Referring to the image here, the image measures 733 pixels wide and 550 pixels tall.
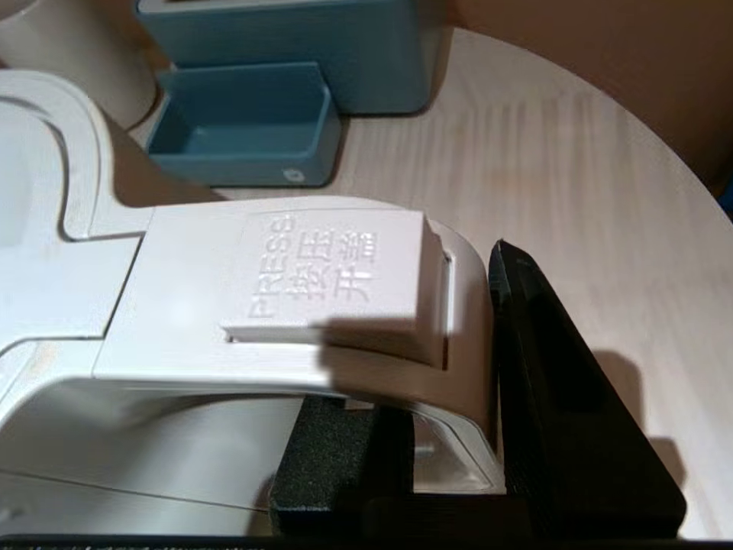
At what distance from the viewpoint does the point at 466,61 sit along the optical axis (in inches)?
13.42

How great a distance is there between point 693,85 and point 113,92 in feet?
1.75

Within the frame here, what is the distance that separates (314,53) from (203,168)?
10.0 centimetres

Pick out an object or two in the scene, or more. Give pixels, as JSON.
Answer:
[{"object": "kettle", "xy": [222, 305]}]

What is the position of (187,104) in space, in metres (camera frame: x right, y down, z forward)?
(-0.119, -0.114, 0.339)

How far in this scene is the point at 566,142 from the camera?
0.29 m

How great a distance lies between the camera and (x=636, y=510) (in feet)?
0.20

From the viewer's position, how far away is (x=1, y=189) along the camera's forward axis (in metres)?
0.09

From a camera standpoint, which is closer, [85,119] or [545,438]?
[545,438]

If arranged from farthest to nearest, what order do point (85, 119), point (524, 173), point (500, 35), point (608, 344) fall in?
1. point (500, 35)
2. point (524, 173)
3. point (608, 344)
4. point (85, 119)

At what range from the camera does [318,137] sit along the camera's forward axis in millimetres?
294

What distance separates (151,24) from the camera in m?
0.30

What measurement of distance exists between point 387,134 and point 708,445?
0.25 metres

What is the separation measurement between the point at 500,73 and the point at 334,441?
314mm

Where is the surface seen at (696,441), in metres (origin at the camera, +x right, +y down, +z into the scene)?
(0.144, 0.073, 0.203)

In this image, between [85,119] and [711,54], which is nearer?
[85,119]

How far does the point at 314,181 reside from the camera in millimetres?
312

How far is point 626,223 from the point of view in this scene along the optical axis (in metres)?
0.26
